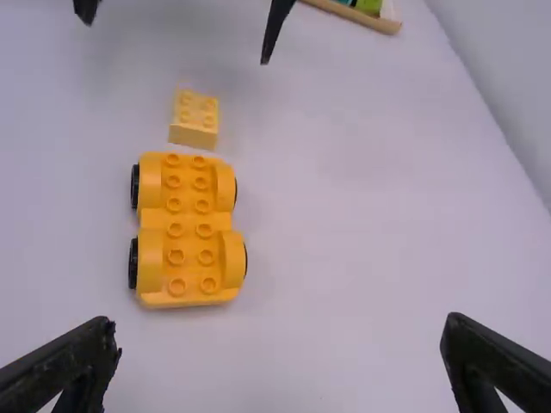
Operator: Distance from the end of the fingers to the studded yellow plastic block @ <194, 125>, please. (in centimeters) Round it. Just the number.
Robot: 18
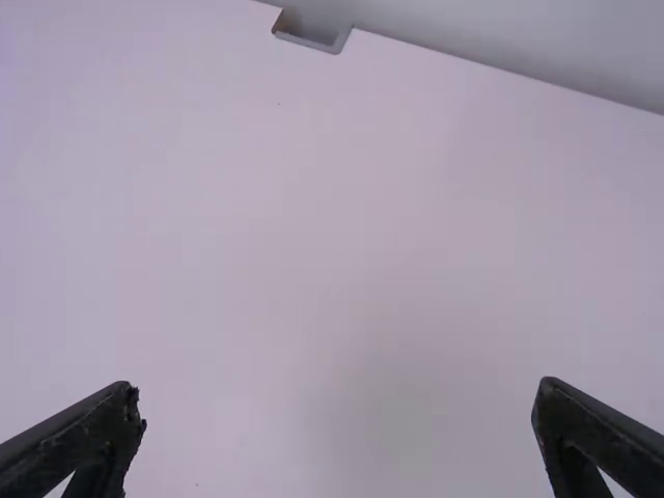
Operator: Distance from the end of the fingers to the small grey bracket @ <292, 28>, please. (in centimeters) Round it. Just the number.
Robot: 35
